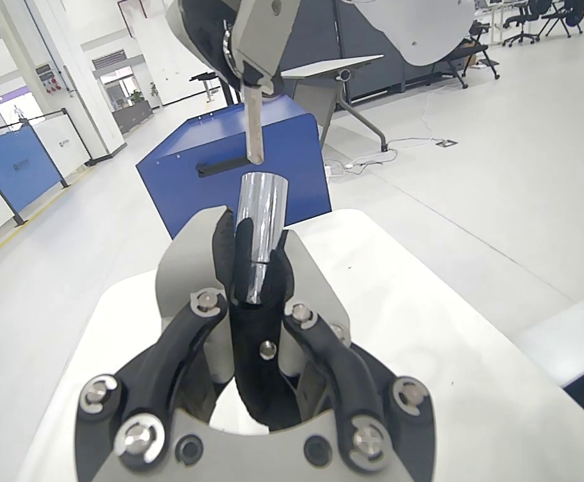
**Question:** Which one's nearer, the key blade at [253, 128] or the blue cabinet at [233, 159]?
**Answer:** the key blade

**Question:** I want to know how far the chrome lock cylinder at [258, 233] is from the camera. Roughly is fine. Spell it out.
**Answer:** eleven centimetres

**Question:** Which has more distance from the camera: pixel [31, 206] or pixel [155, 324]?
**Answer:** pixel [31, 206]

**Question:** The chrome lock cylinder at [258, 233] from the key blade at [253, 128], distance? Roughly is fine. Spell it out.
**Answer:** five centimetres

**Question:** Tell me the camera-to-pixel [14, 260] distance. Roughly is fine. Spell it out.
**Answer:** two hundred forty-eight centimetres

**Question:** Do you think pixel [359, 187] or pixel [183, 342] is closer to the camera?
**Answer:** pixel [183, 342]

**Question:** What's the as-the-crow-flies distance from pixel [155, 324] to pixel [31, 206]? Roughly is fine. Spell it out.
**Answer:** five hundred ten centimetres

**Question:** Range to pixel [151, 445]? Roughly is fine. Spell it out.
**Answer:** six centimetres

